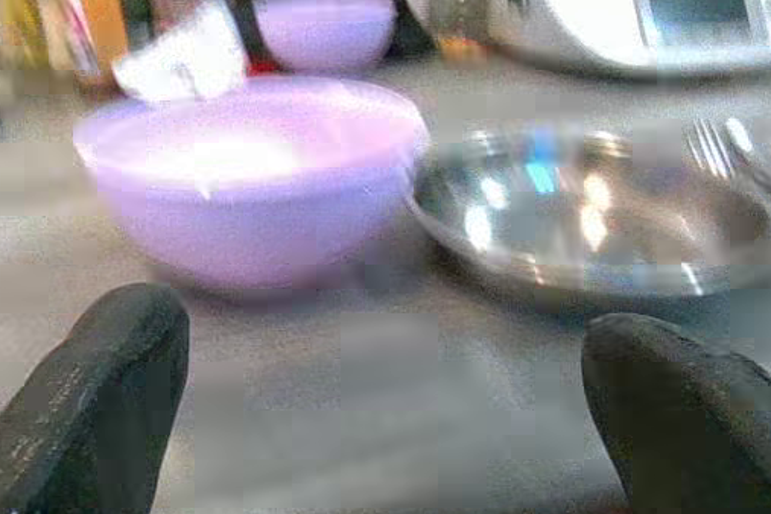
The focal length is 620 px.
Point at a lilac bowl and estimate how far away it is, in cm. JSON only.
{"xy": [251, 189], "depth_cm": 20.8}
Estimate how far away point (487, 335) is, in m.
0.239
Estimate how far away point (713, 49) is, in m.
0.550
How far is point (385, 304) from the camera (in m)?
0.258
